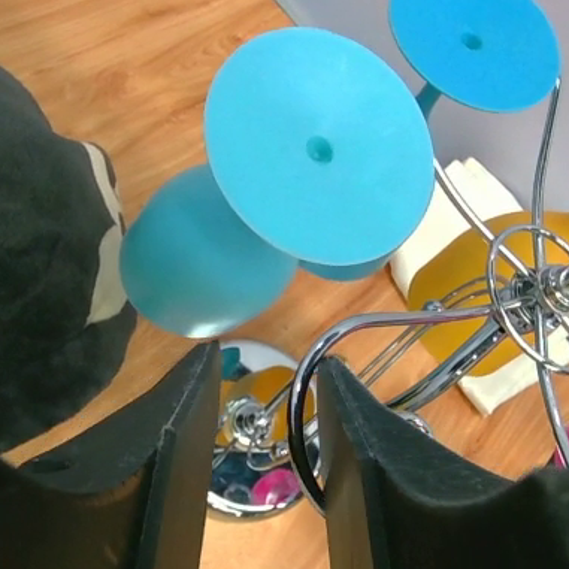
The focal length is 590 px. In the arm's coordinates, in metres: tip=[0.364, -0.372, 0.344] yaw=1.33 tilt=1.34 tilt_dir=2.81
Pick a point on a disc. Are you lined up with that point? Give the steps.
Disc: at (477, 38)
Where the gripper would land if lowered vertically: (107, 492)
Error right in the image ≈ 0.080 m
Error up in the image ≈ 0.142 m
Image right, in the arm's axes = (cos(yaw), sin(yaw)) = (cos(1.33), sin(1.33)) = (0.238, 0.971)
Image up, in the arm's axes = (-sin(yaw), cos(yaw)) = (-0.971, 0.238)
Move = error right × image right + error up × image up = 0.080 × (0.238, 0.971) + 0.142 × (-0.971, 0.238) = (-0.119, 0.111) m
Target = tip + move = (0.364, -0.372) + (-0.119, 0.111) = (0.245, -0.261) m
Distance to move = √((-0.119)² + 0.111²) = 0.163 m
Lined up (within 0.02 m)? 0.163 ≥ 0.02, so no
